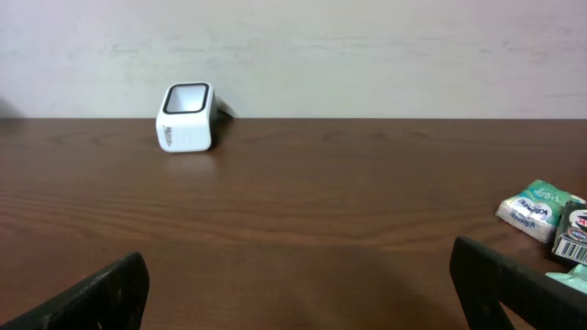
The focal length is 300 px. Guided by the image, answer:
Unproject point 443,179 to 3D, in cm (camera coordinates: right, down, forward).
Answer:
(21.4, 2.2, 41.6)

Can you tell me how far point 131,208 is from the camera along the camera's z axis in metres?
0.383

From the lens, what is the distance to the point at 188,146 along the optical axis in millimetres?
487

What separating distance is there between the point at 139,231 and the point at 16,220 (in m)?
0.169

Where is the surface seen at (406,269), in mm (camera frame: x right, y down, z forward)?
(114, 104, 290)

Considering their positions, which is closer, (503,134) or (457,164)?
(457,164)

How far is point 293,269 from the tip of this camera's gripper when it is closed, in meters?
0.213

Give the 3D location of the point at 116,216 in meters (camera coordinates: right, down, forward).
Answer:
(-0.219, 0.066, 0.370)

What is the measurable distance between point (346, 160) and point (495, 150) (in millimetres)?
245

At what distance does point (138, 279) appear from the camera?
84 millimetres

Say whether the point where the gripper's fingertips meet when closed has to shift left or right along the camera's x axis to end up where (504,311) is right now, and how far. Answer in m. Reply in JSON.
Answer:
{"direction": "right", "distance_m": 0.050}

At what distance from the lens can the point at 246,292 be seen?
276mm

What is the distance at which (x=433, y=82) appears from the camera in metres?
0.534

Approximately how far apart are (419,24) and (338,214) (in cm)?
35.4

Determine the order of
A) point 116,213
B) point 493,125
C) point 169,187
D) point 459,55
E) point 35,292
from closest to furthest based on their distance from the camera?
point 35,292 < point 116,213 < point 169,187 < point 459,55 < point 493,125

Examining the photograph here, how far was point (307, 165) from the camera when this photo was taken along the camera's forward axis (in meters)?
0.459

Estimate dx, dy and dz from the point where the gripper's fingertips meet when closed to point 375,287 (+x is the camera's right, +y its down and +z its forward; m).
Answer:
(0.079, 0.080, 0.181)

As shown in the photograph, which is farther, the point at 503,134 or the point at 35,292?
the point at 503,134

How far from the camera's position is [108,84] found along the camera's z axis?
1.992 ft

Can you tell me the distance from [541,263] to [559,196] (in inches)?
3.54

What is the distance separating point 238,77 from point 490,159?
45.0 centimetres

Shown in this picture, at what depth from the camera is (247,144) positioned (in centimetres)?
52.5

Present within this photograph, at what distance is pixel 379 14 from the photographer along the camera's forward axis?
0.486 metres

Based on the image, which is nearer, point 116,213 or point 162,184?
point 116,213

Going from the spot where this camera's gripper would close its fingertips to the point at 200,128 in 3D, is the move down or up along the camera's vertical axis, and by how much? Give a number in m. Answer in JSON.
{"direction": "up", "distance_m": 0.090}

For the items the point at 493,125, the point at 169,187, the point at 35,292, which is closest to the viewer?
the point at 35,292

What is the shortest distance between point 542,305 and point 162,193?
1.363 ft
